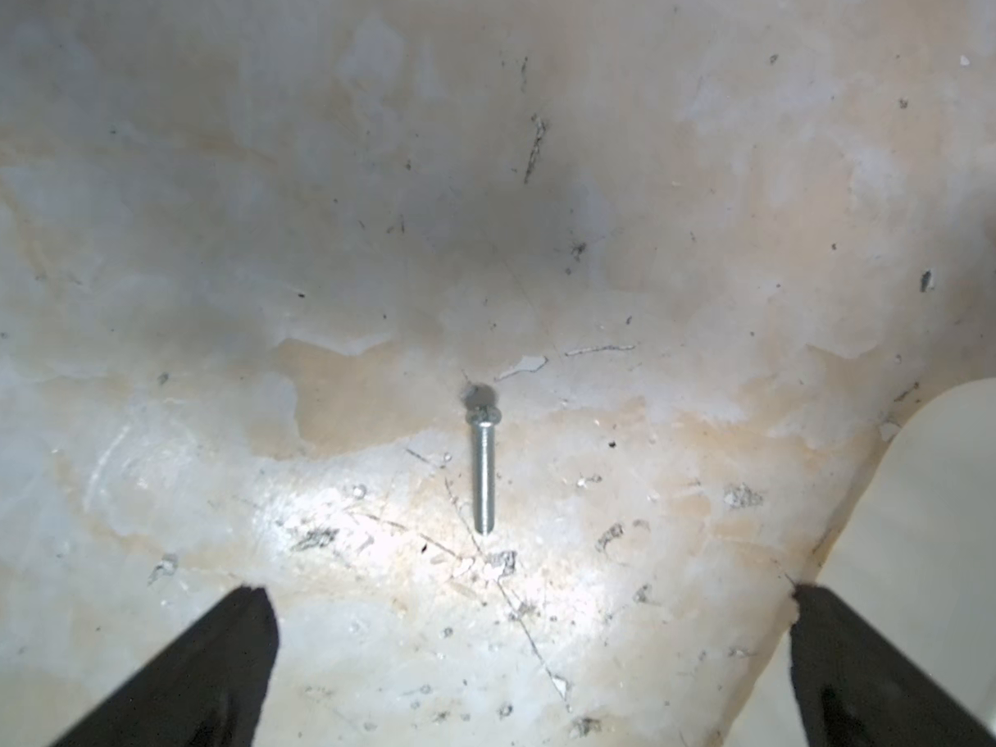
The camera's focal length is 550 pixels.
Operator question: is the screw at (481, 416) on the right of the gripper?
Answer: No
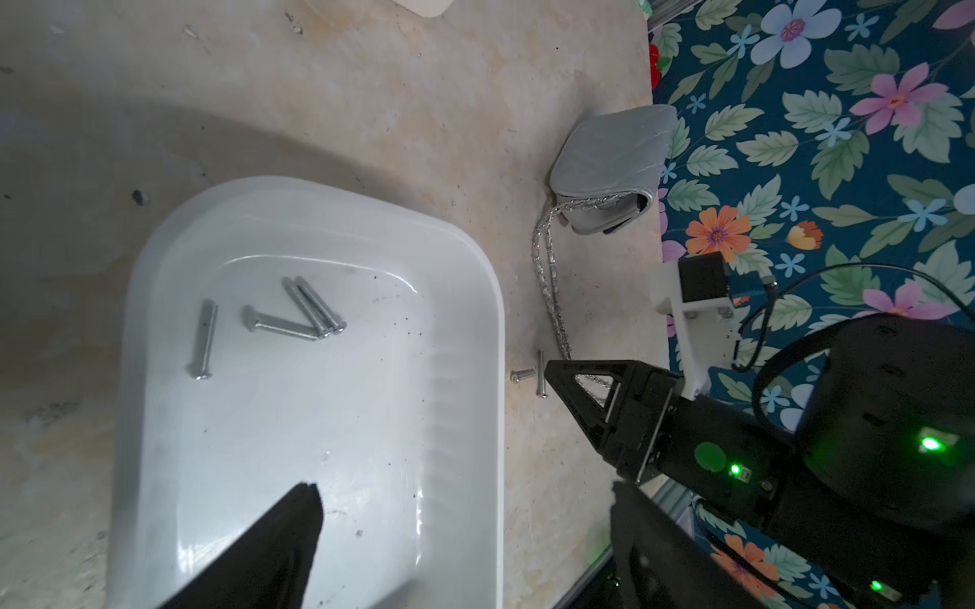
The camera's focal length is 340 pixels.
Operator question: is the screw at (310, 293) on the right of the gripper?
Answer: No
